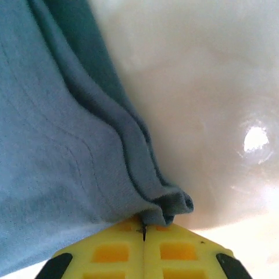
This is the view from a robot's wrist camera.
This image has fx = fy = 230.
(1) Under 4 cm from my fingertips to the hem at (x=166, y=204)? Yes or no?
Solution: yes
